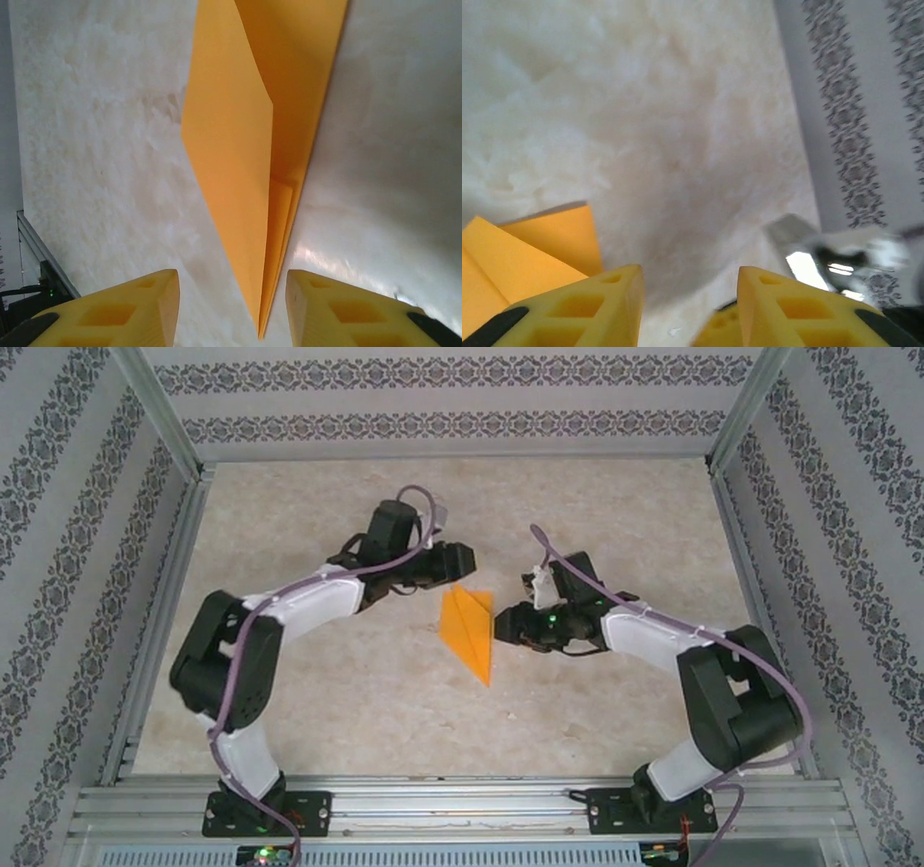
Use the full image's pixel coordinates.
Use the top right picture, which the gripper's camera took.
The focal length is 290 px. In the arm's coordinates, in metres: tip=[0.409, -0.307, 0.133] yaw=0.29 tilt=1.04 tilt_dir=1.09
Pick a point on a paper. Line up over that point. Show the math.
Paper: pixel (534, 253)
Where the gripper would land: (544, 260)
Offset right in the picture ≈ -0.005 m
Offset up in the picture ≈ 0.004 m
Picture right, in the arm's axes = (cos(yaw), sin(yaw)) = (cos(0.29), sin(0.29)) = (0.958, 0.286)
Picture up, in the arm's axes = (-sin(yaw), cos(yaw)) = (-0.286, 0.958)
Move = offset right * picture right + offset up * picture up = -0.005 * (0.958, 0.286) + 0.004 * (-0.286, 0.958) = (-0.006, 0.002) m
New position = tip + move = (0.409, -0.307) + (-0.006, 0.002) = (0.403, -0.305) m
Distance to move = sqrt((-0.006)^2 + 0.002^2) = 0.006 m
Lined up before moving (within 0.02 m)? 0.006 < 0.02, so yes
